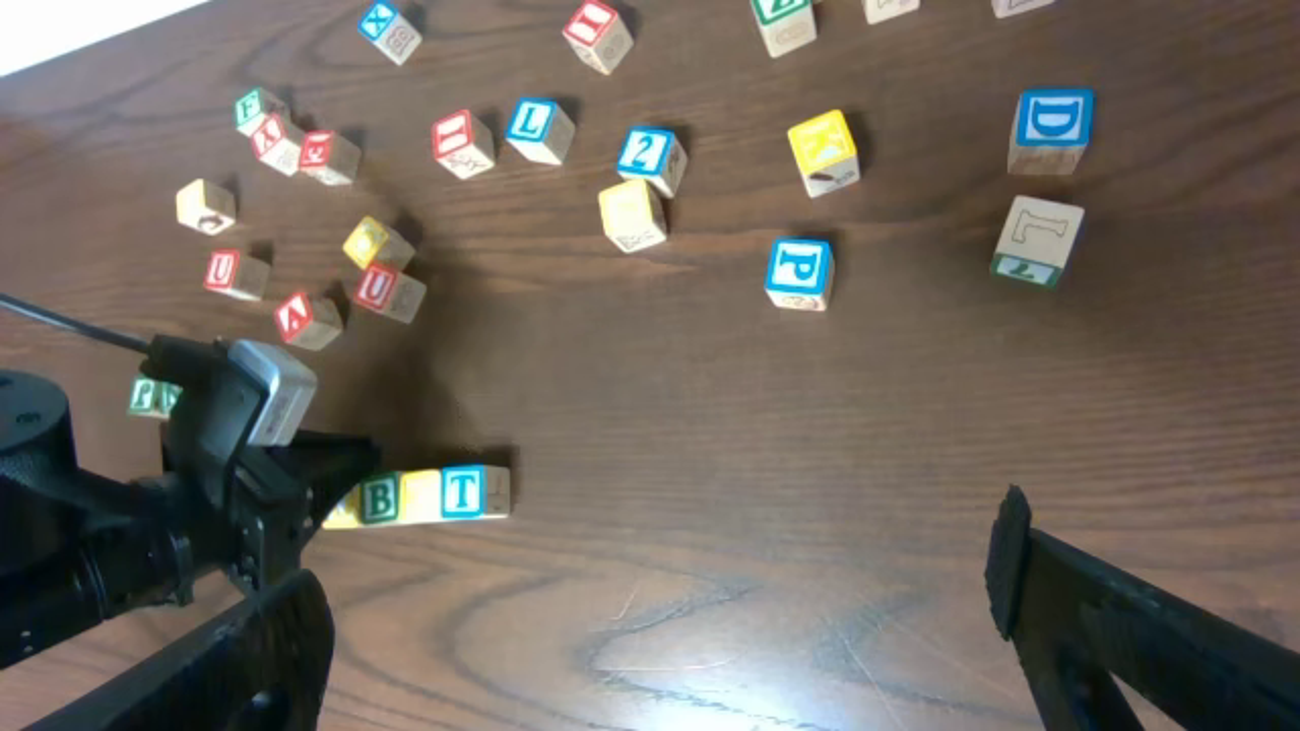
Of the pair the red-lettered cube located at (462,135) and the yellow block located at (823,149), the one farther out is the red-lettered cube.
